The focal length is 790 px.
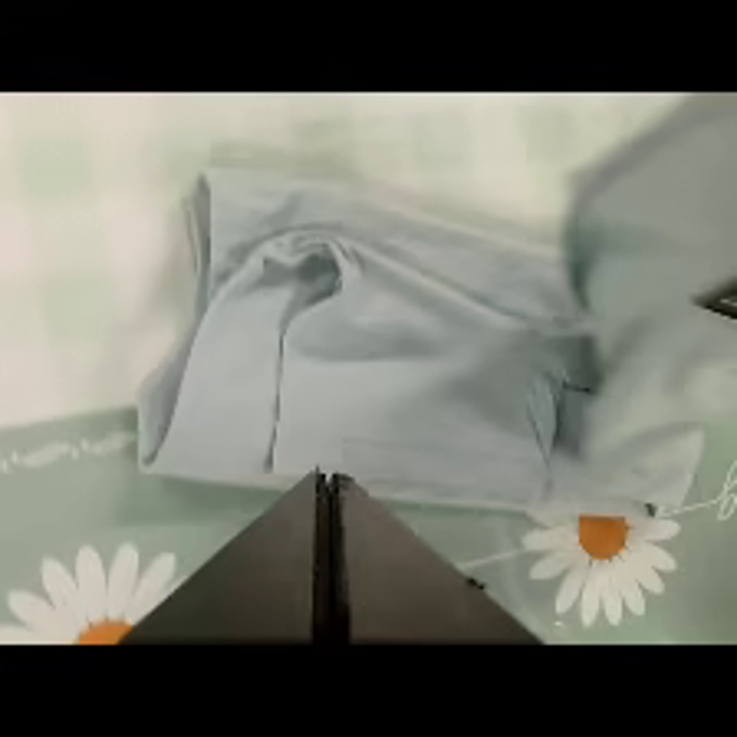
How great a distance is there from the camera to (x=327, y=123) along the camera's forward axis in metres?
0.475

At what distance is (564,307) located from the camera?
515mm

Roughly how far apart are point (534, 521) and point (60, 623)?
282 mm

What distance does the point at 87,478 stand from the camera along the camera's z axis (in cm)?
41.6

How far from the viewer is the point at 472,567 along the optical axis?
47.9 cm

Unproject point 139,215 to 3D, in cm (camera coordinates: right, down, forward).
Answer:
(-11.2, -9.2, 43.7)

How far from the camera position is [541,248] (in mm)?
513

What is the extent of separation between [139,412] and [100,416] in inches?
0.81

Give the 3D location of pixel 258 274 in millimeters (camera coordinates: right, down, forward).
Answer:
(-49, -61, 455)

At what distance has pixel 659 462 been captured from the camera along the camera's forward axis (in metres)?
0.528

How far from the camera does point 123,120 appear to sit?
438 millimetres

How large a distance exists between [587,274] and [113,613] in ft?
1.175

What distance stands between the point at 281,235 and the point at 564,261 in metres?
0.190

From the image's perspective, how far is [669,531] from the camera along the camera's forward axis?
52.5cm

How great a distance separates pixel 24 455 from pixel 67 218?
128mm

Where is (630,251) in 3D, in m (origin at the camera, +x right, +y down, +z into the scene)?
(0.193, -0.088, 0.534)

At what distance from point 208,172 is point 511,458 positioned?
251mm

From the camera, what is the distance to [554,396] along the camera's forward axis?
50.8 cm
